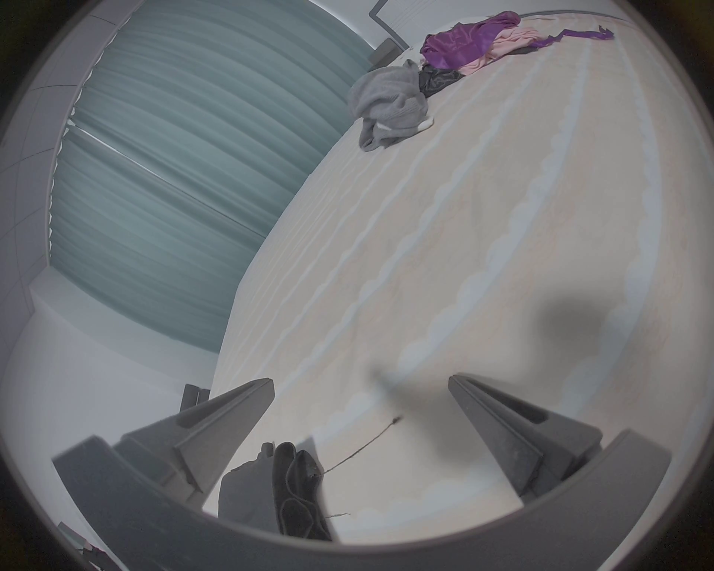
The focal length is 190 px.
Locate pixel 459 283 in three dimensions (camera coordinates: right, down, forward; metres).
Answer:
(0.065, -0.001, 0.112)

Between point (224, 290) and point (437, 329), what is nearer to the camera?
point (437, 329)

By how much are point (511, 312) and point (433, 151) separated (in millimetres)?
208

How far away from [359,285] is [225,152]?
1529 millimetres

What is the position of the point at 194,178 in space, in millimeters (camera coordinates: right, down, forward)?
(-1164, -772, 1008)

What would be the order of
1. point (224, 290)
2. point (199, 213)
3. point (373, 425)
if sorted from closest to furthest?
point (373, 425)
point (199, 213)
point (224, 290)

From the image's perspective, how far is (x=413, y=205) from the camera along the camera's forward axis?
180 millimetres

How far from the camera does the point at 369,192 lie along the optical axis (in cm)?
27.0

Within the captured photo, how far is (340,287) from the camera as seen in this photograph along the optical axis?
0.212 m

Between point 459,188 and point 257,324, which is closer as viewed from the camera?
point 459,188

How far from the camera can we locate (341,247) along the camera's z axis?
254mm

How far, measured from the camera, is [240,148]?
1.026 m

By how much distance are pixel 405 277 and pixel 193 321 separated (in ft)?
7.739

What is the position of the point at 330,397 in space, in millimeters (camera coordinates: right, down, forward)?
(-22, 95, 150)

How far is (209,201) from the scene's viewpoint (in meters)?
1.145

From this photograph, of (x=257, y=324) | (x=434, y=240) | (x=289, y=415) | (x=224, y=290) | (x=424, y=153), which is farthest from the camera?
(x=224, y=290)

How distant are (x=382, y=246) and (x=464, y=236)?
0.083 metres

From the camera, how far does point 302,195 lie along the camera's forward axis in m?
0.780

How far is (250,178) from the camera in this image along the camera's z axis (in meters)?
1.167

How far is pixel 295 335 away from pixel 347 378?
122 millimetres

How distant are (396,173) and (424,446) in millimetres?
286

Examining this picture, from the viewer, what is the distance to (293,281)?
1.116 ft

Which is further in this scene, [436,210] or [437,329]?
[436,210]
